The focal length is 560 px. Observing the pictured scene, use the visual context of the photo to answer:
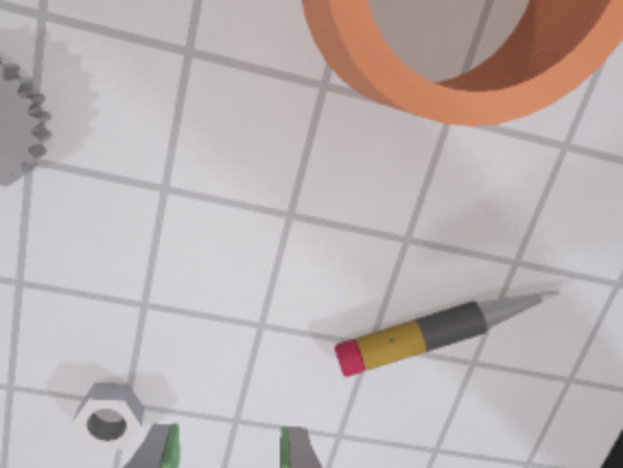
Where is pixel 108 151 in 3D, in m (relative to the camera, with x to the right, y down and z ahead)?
(-0.078, -0.031, 0.208)

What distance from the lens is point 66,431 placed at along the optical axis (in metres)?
0.24

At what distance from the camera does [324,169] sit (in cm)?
22.5

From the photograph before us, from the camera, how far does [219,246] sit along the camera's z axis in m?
0.23

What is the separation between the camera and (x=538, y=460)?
290 millimetres

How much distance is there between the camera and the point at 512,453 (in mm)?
286

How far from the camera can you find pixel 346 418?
0.26 metres

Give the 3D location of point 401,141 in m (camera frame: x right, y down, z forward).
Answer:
(0.034, -0.035, 0.227)

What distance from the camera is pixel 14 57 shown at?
194 millimetres

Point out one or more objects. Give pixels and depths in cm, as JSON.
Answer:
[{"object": "marker", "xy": [431, 333], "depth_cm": 23.9}, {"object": "nut", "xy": [103, 429], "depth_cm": 23.7}]

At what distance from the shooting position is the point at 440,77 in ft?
0.73
